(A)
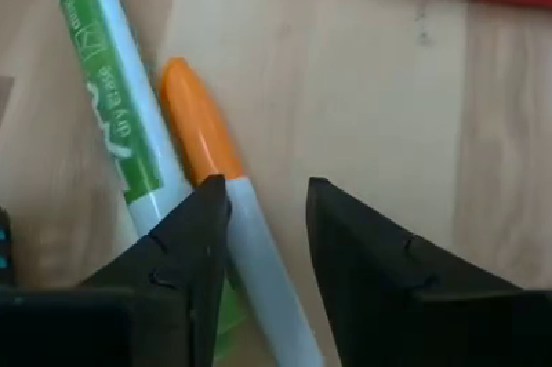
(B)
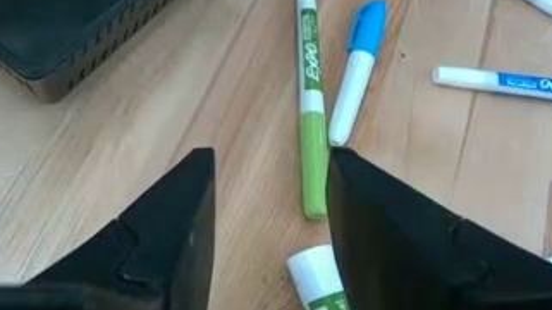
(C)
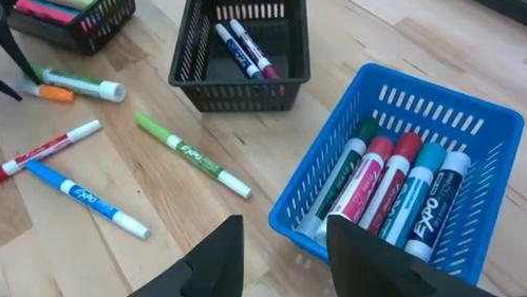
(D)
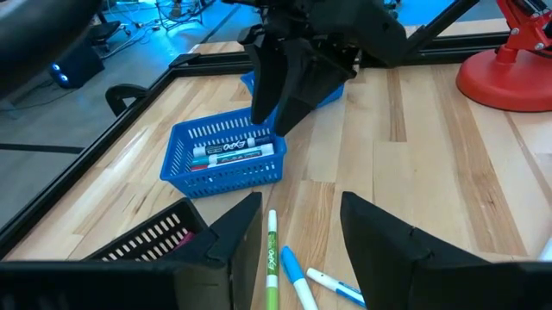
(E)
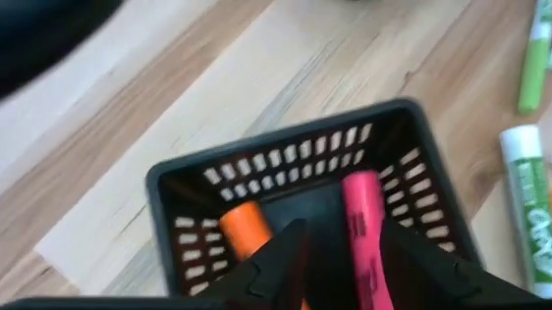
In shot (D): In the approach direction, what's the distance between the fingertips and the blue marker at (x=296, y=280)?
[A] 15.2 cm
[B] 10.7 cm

[B]

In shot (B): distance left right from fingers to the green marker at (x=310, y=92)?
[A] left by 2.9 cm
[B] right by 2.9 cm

[B]

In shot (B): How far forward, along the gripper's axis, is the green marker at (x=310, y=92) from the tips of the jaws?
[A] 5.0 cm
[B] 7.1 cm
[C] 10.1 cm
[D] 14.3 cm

[D]

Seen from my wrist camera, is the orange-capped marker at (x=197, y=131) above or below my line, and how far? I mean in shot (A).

Up by 1.4 cm

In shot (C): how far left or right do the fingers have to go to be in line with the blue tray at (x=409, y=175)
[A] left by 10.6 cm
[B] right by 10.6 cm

[B]

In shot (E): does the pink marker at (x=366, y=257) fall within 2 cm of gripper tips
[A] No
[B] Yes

[A]

